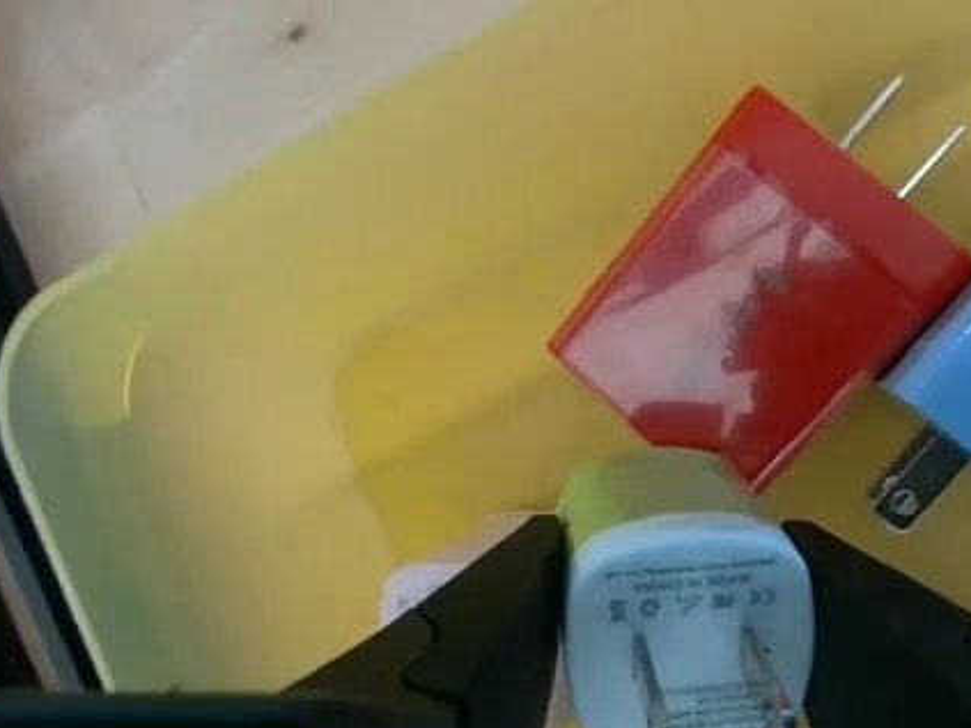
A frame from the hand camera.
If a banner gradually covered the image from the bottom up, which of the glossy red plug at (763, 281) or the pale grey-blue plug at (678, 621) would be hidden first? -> the pale grey-blue plug
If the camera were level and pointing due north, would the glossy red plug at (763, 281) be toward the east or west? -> east
